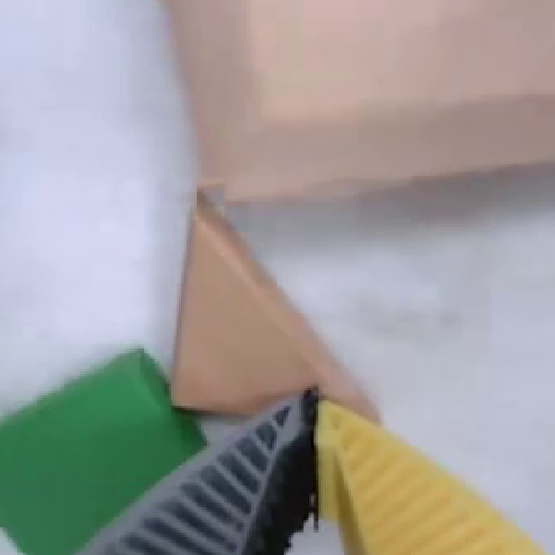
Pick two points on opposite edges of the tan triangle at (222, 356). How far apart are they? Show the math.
Real size ≈ 2.4 cm
Edge pixels: (172, 397), (289, 303)
Apparent size = sqrt((289 - 172)^2 + (397 - 303)^2) = 150 px
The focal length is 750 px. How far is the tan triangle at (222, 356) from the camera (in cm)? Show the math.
Depth = focal length * real size / apparent size = 750 * 2.4 / 150 = 12.0 cm
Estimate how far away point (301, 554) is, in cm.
13.4
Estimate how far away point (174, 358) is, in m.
0.120
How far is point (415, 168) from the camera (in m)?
0.113
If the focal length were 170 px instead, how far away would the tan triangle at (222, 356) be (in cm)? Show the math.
Depth = focal length * real size / apparent size = 170 * 2.4 / 150 = 2.7 cm
